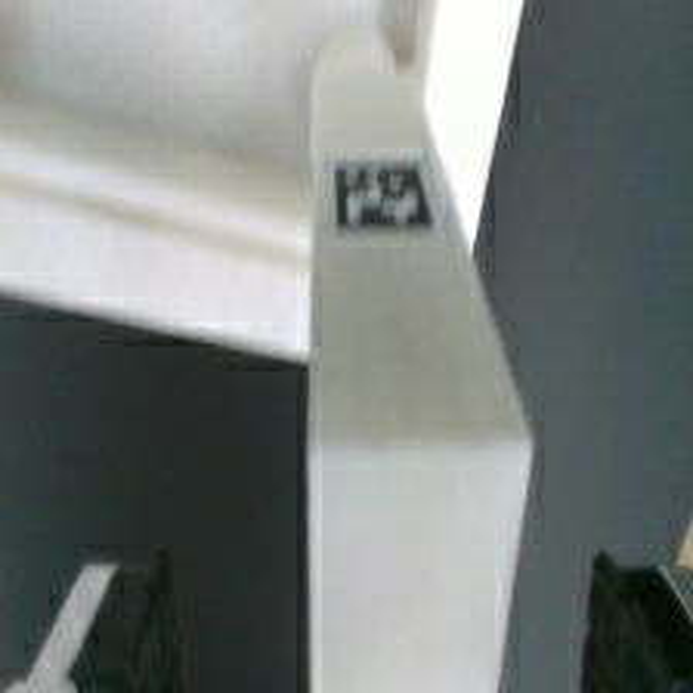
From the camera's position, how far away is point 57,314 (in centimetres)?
20.3

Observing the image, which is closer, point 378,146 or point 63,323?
point 378,146

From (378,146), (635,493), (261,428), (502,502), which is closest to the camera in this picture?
(502,502)

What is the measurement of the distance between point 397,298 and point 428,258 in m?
0.011

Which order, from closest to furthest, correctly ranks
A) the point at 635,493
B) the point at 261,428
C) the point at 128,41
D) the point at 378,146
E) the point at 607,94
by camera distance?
the point at 378,146 → the point at 128,41 → the point at 607,94 → the point at 261,428 → the point at 635,493

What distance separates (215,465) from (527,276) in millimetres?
150

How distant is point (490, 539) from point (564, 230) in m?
0.160

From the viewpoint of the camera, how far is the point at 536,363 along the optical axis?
228mm

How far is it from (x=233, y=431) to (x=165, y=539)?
0.049m

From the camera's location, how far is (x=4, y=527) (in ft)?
0.749

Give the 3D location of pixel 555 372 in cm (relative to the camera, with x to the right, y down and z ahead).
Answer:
(9.5, 0.8, 23.0)

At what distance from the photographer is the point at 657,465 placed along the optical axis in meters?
0.249

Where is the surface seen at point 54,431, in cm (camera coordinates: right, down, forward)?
(-13.2, 2.3, 21.7)

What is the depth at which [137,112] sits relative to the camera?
183mm

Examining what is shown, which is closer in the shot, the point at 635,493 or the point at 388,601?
the point at 388,601

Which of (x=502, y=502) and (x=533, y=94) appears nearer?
(x=502, y=502)

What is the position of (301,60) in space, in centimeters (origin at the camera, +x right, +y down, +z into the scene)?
(-1.9, -5.9, 18.2)

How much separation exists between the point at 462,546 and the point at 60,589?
235 millimetres

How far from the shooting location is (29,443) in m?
0.218

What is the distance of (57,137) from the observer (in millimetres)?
179

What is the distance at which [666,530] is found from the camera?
261 millimetres

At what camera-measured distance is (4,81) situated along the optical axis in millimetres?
176

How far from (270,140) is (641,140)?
0.499 ft
